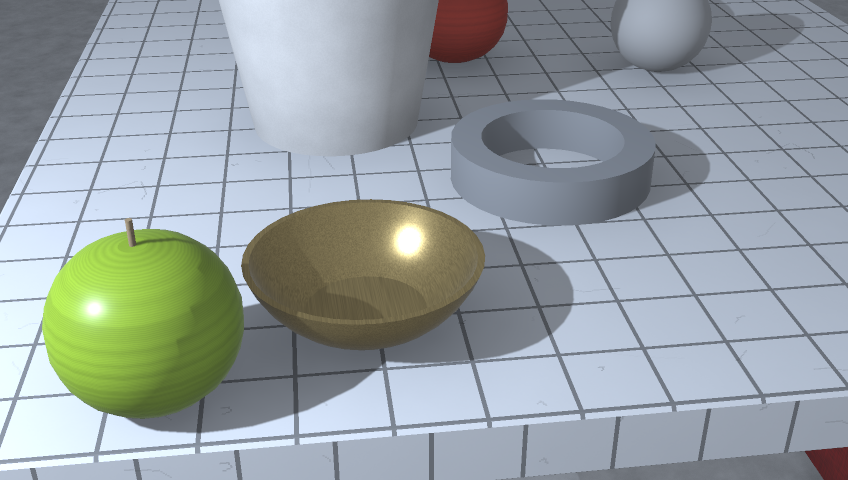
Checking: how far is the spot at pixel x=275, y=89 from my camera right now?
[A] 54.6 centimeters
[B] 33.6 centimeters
A
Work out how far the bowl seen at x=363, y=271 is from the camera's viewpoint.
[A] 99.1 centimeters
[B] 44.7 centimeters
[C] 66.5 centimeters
B
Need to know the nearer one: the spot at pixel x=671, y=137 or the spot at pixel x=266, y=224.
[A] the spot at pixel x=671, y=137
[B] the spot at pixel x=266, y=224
B
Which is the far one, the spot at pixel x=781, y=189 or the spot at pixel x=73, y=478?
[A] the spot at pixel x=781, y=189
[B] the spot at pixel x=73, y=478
A
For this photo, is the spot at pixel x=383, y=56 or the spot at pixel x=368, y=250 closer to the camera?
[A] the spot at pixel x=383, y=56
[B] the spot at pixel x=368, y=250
B
